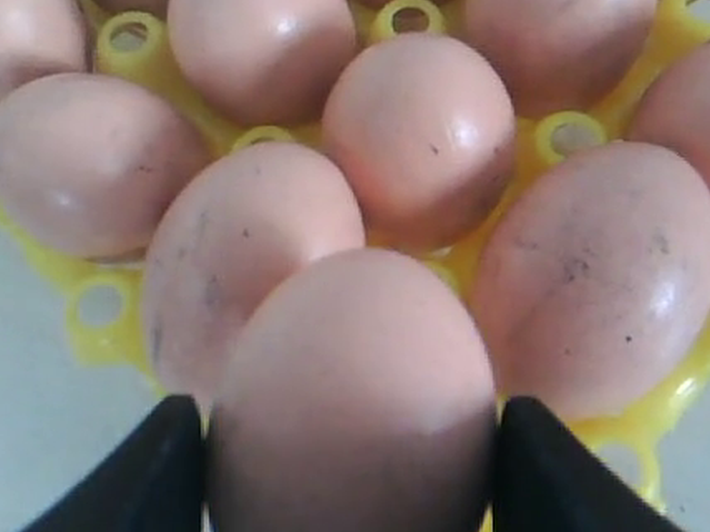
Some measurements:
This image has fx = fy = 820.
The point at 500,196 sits 0.177 metres from the camera.
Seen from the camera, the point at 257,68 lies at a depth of 0.181 metres.
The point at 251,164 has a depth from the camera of 0.157 metres.
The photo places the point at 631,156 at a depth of 0.156 metres.
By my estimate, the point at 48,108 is 0.168 metres from the camera.
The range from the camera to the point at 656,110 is 0.175 metres.
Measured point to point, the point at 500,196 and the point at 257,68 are 0.061 metres apart.
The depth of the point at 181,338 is 0.153 metres.
